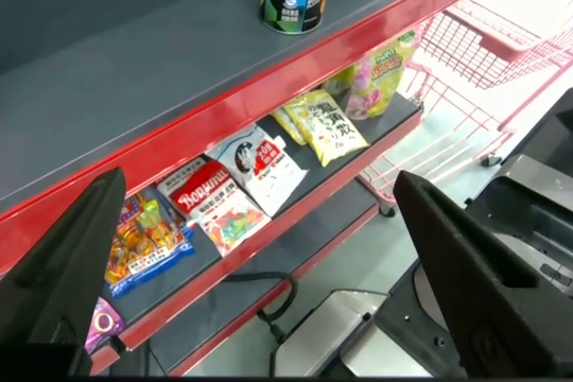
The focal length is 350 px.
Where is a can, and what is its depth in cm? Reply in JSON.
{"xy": [304, 19], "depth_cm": 34.5}
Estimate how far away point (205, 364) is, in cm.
103.0
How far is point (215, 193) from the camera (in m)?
0.686
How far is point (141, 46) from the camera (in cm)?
34.3
